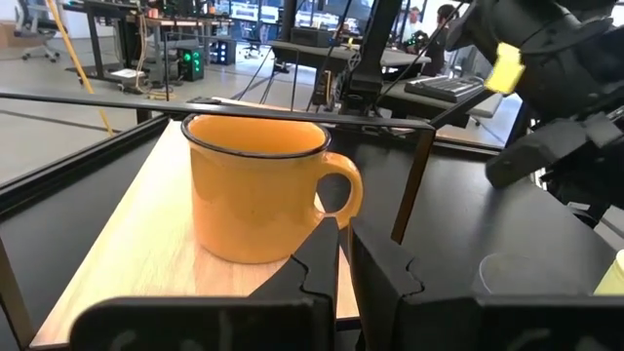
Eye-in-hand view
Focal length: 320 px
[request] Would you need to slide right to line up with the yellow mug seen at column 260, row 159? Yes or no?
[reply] No.
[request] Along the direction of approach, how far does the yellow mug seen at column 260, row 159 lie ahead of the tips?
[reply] Around 3.5 in forward.
